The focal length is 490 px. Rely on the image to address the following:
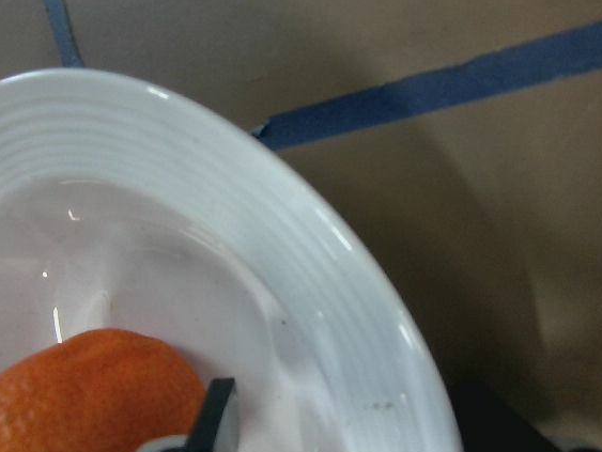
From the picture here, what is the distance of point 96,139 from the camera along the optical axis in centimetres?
13.5

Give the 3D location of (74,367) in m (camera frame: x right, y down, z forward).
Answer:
(-0.066, 0.041, 0.147)

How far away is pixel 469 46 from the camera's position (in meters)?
0.115

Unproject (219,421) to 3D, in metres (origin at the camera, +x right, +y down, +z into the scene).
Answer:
(-0.021, 0.050, 0.127)

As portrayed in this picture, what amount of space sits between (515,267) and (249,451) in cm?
11.5

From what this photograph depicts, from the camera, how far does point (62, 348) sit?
15.5 centimetres

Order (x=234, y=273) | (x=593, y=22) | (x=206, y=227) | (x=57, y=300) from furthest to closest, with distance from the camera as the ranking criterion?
1. (x=57, y=300)
2. (x=234, y=273)
3. (x=206, y=227)
4. (x=593, y=22)

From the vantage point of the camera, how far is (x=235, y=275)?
15.9 cm

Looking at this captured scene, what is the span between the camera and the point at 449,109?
0.121 meters

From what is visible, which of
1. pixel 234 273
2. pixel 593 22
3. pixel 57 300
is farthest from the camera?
pixel 57 300

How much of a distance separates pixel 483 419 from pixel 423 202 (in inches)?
2.30

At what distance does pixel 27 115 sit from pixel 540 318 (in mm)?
152

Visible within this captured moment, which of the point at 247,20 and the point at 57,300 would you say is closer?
the point at 247,20

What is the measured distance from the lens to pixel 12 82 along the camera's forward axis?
13.9cm

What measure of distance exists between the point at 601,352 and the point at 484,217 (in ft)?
0.142

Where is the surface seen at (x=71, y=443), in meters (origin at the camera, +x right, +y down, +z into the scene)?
(-0.059, 0.056, 0.129)

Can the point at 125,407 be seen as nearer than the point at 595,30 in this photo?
No

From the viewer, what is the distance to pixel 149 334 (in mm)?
183

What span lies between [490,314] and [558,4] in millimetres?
76

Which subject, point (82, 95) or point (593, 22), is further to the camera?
point (82, 95)

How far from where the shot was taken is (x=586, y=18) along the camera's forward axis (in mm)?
103

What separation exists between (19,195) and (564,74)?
162 mm

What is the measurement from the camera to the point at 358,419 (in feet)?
0.397
